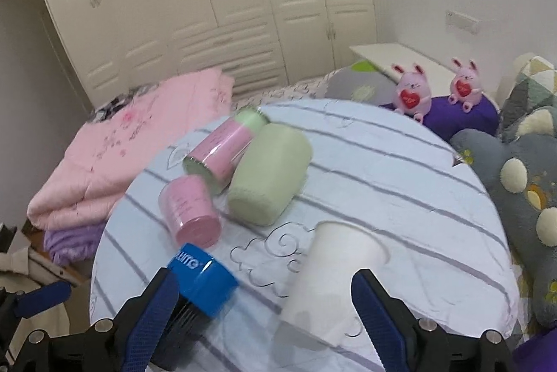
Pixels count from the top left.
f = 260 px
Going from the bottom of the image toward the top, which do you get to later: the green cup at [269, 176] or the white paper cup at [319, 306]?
the green cup
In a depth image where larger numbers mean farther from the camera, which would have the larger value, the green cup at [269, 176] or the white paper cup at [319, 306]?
the green cup
